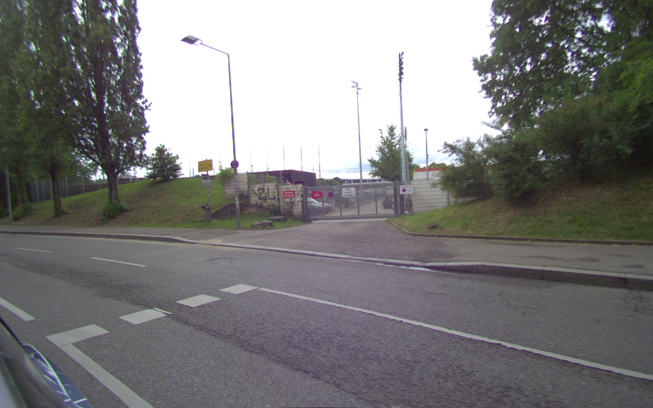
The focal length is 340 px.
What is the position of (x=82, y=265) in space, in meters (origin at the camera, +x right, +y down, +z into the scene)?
(-5.68, 1.46, 8.08)

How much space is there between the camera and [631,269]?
5.32 m

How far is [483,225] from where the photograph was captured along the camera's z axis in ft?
33.4

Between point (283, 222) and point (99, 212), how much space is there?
19.1 metres

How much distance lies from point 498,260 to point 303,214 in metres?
13.4

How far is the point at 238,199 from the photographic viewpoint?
2249 centimetres

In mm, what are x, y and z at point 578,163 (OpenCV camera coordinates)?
(7861, -1185, 10392)

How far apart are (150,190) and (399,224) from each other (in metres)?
22.8

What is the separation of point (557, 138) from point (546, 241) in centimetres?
355

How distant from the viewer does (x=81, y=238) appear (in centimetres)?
1562

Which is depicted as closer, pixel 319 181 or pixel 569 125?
pixel 569 125

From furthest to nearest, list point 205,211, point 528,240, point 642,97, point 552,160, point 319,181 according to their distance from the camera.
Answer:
1. point 319,181
2. point 205,211
3. point 552,160
4. point 642,97
5. point 528,240

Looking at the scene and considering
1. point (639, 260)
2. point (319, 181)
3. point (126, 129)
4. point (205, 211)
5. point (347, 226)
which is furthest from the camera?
point (319, 181)

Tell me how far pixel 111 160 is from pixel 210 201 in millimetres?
7808

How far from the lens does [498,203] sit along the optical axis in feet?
36.8

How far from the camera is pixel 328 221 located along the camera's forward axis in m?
19.3

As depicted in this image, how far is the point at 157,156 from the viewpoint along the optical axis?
3021cm

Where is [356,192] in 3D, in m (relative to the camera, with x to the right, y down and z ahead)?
(1.94, -0.58, 18.97)

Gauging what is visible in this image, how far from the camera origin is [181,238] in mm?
13139

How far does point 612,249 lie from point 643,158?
484 cm

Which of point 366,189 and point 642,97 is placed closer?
point 642,97

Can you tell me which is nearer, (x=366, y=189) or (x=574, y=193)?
(x=574, y=193)

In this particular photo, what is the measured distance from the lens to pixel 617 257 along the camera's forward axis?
20.4 feet
